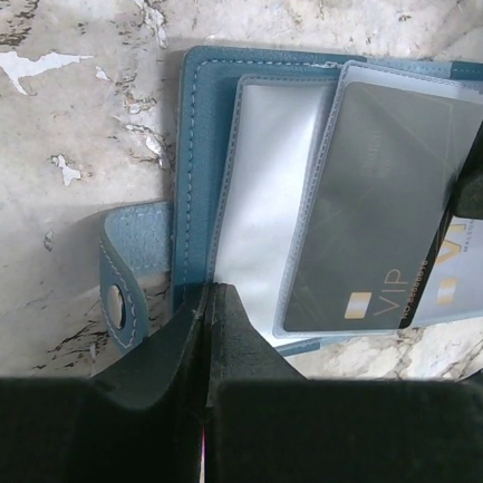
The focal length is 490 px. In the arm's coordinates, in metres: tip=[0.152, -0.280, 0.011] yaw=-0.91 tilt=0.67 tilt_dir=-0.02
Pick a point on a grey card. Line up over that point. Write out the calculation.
Grey card: at (405, 132)
Spot straight below the gripper: (204, 287)
Offset right in the image ≈ 0.063 m
Offset up in the image ≈ 0.046 m
Image right, in the arm's axes = (cos(yaw), sin(yaw)) = (cos(-0.91), sin(-0.91)) = (0.614, -0.790)
Image up, in the arm's axes = (-sin(yaw), cos(yaw)) = (0.790, 0.614)
Move = offset right · image right + offset up · image up = 0.063 · (0.614, -0.790) + 0.046 · (0.790, 0.614) = (0.075, -0.022) m
Target = tip + move = (0.152, -0.280) + (0.075, -0.022) = (0.227, -0.302) m
Distance to move = √(0.075² + (-0.022)²) = 0.078 m
Lined up already (within 0.02 m)? 0.078 ≥ 0.02, so no
